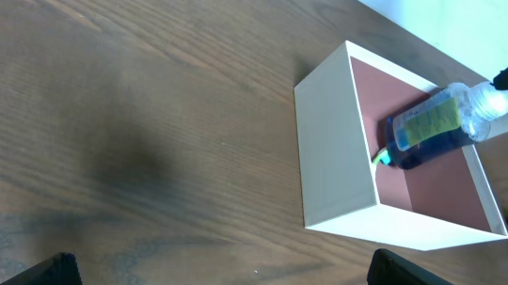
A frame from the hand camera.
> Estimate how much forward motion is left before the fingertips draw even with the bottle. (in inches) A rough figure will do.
10 inches
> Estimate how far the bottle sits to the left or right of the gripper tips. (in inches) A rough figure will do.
10 inches to the right
